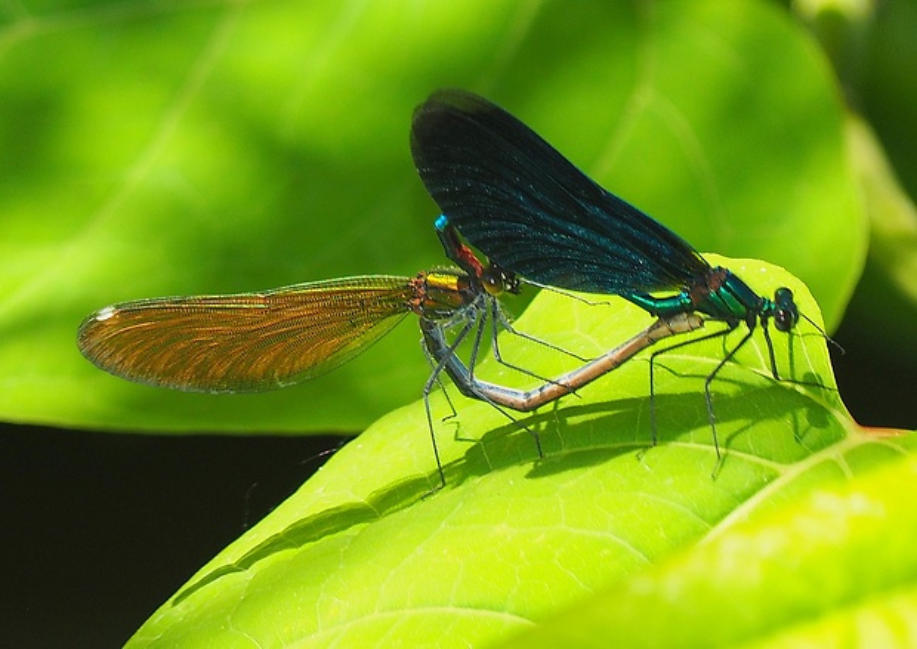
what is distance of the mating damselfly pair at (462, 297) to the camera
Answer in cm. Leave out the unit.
19
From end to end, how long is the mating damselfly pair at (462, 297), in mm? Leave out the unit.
74
